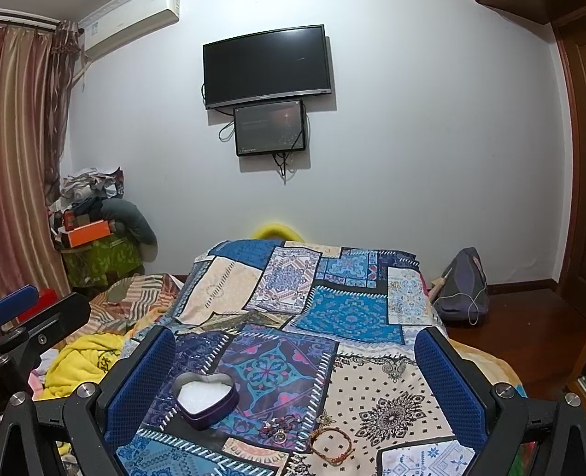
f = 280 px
(1) What distance is the surface at (x=479, y=413) from the camera at?
A: 5.8 cm
B: 2.9 cm
Solution: A
(2) Can you tell me whether the purple heart-shaped tin at (x=206, y=399) or the grey bag at (x=463, y=287) is closer to the camera?
A: the purple heart-shaped tin
B: the grey bag
Solution: A
(3) What is the distance between the camera and the patchwork bedspread at (x=348, y=314)?
A: 11.6 cm
B: 72.3 cm
C: 39.2 cm
D: 21.3 cm
Solution: B
(4) Estimate how far from the lens the surface at (x=346, y=336) is.
A: 101.8 cm
B: 59.1 cm
C: 34.3 cm
Solution: B
(5) So how far away from us is the surface at (x=341, y=331) in this picture?
A: 62.5 cm
B: 32.5 cm
Solution: A
